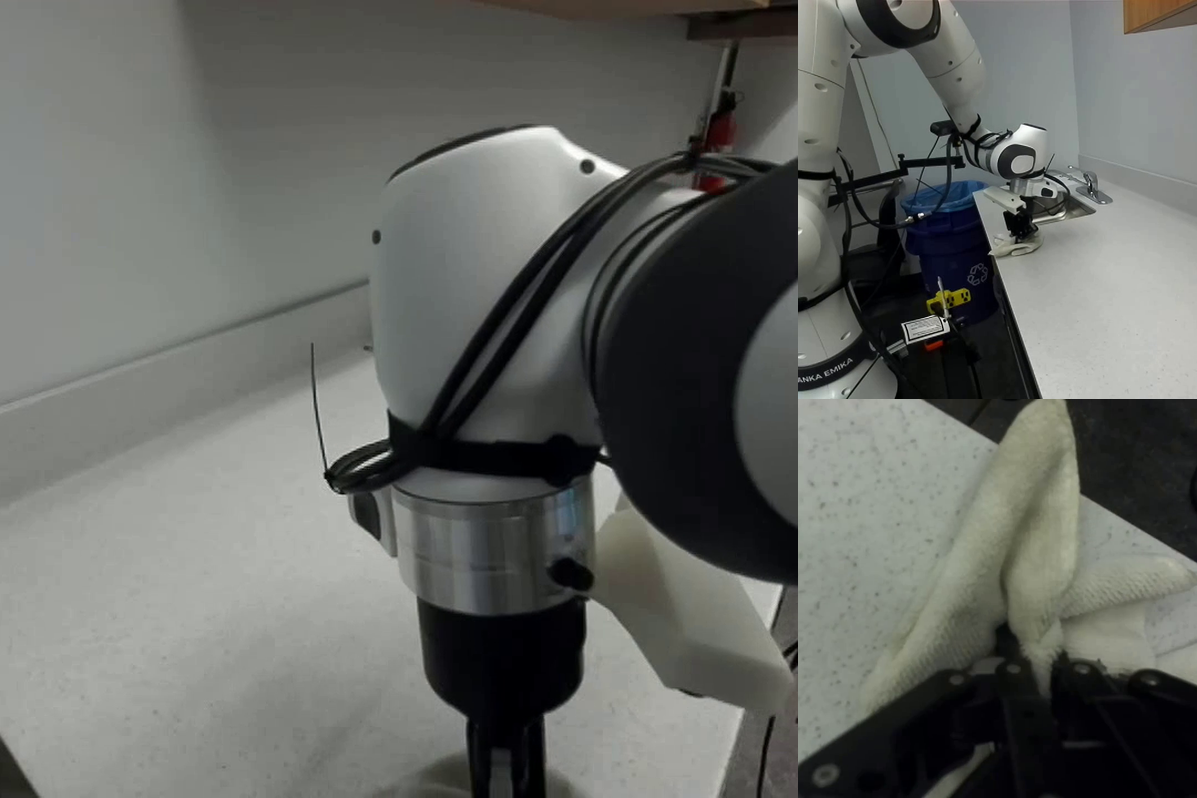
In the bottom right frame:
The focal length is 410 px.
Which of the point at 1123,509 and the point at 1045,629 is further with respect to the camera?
the point at 1123,509

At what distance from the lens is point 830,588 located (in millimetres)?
151

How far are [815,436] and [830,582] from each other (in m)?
0.05

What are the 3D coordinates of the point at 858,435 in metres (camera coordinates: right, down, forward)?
(-0.052, -0.061, 0.146)

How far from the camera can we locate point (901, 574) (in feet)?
0.52

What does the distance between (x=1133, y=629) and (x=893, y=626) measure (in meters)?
0.10

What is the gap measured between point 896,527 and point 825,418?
0.153 ft

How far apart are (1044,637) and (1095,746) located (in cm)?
5.8

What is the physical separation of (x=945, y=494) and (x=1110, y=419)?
1125 mm

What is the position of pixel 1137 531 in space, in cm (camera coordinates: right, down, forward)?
(6.3, -3.0, 19.4)

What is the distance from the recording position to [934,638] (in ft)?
0.49

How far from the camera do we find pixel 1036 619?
0.16 m

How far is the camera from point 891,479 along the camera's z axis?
0.15 metres

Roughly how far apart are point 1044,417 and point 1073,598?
0.224 feet

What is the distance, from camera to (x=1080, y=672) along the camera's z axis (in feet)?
0.43

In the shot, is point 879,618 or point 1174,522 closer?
point 879,618

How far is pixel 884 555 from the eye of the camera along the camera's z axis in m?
0.16

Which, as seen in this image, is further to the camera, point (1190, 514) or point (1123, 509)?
point (1190, 514)

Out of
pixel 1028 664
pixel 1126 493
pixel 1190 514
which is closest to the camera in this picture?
pixel 1028 664

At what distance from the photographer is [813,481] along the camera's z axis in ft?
0.47

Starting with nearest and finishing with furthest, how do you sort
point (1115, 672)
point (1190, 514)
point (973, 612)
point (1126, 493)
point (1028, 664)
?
point (1028, 664) → point (973, 612) → point (1115, 672) → point (1126, 493) → point (1190, 514)

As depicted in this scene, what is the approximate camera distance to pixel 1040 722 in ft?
0.32

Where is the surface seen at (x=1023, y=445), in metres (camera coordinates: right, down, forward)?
(0.009, -0.055, 0.149)
